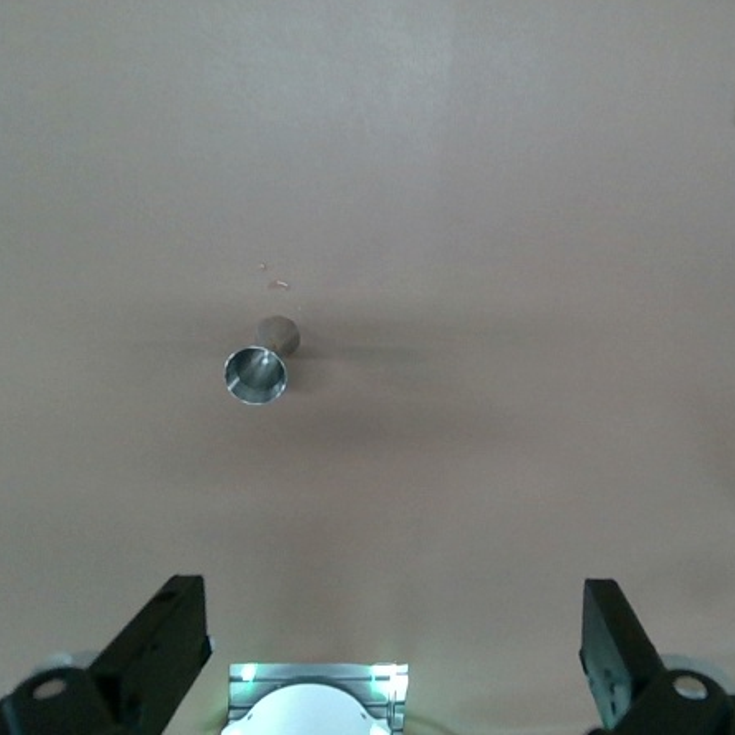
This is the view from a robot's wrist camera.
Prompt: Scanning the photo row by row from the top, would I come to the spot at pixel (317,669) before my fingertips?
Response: Nope

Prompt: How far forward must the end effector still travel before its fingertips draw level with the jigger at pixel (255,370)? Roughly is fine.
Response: 14 in

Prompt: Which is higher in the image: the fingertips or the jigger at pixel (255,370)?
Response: The jigger at pixel (255,370)

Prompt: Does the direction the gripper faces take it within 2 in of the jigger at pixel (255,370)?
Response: Nope

